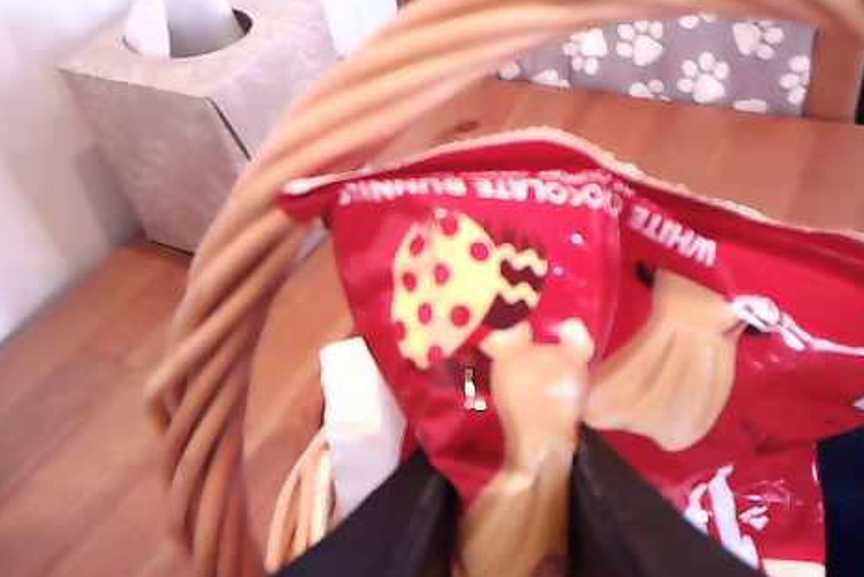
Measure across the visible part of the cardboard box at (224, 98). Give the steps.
Physical span: about 14.3 cm
Edges: (107, 161), (330, 43)
Span in the image = sqrt((330 - 107)^2 + (161 - 43)^2) = 252 px
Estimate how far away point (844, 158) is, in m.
0.483
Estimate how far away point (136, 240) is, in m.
0.528
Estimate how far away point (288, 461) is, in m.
0.383
